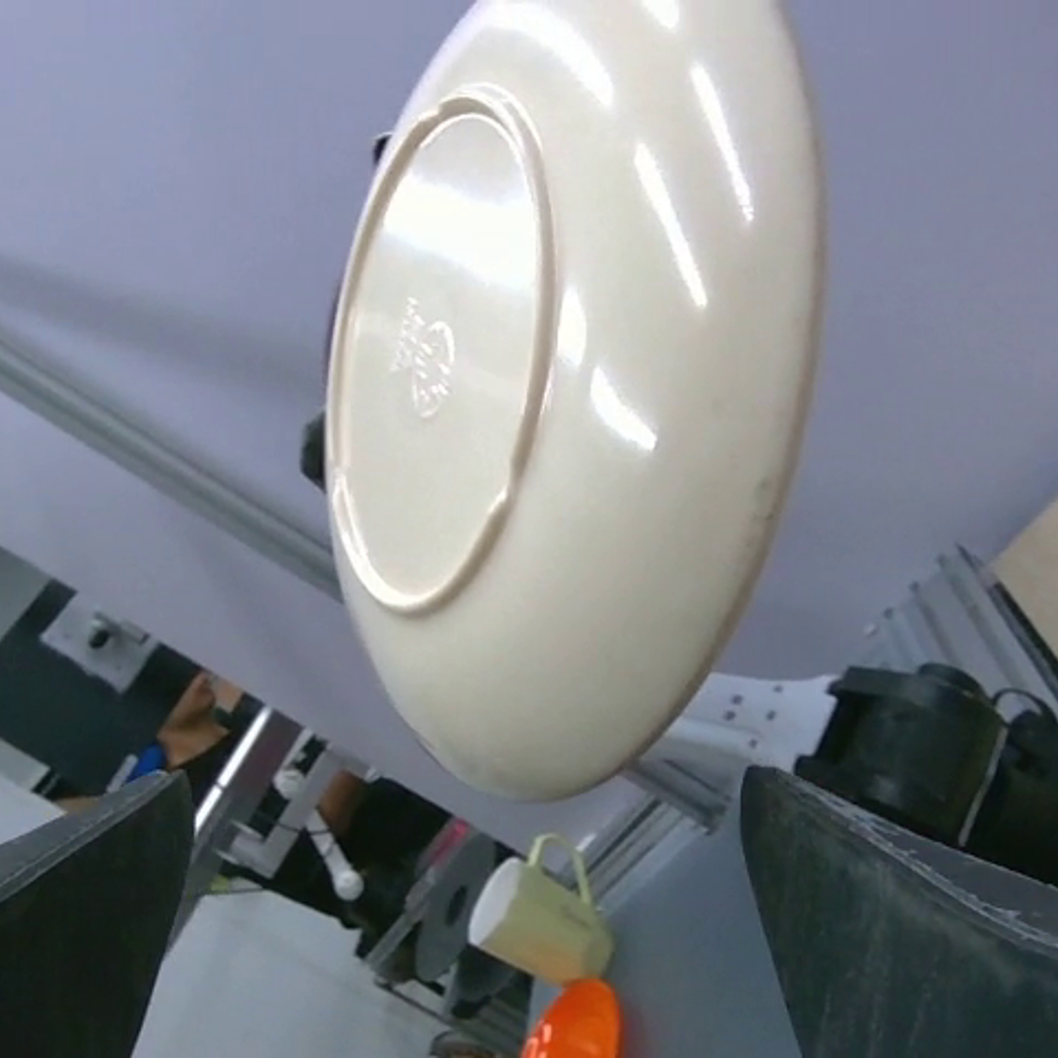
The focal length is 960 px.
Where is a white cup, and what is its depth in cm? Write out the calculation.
Location: (536, 926)
Opposite edges: (490, 878), (612, 940)
Apparent span = sqrt((612 - 490)**2 + (940 - 878)**2) = 137 px
Real span ~ 12.5 cm
Depth = focal length * real span / apparent span = 960 * 12.5 / 137 = 87.6 cm
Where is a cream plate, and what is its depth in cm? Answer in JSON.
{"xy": [576, 325], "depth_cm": 12.5}
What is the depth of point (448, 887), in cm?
136.0
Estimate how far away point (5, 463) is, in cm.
105.0
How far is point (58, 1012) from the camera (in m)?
0.098
